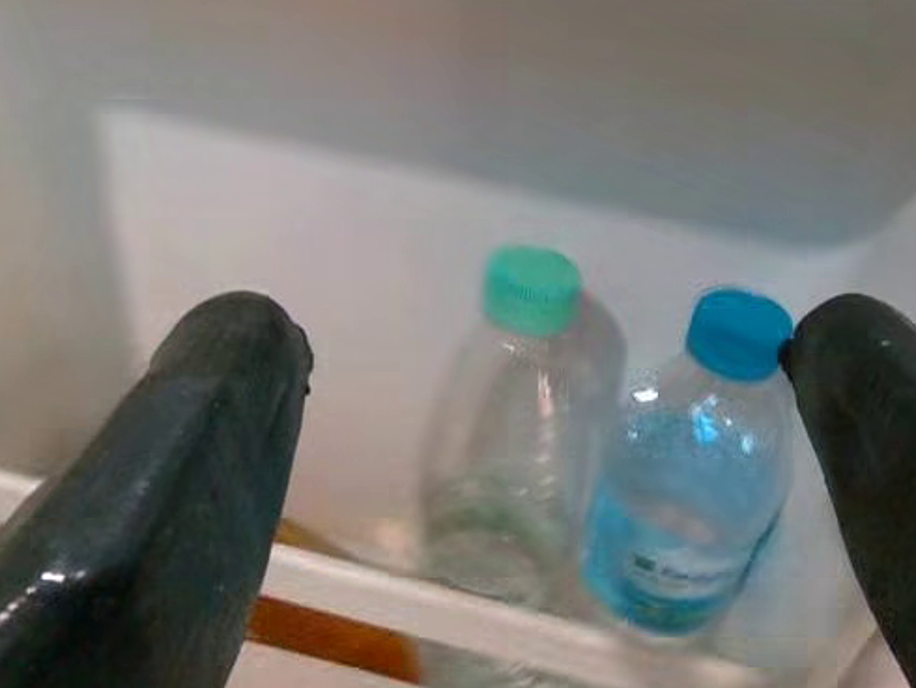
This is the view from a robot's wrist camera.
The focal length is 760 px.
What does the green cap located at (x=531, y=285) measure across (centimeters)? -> Probably around 3.0 cm.
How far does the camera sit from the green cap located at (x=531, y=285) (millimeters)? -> Around 235 mm.
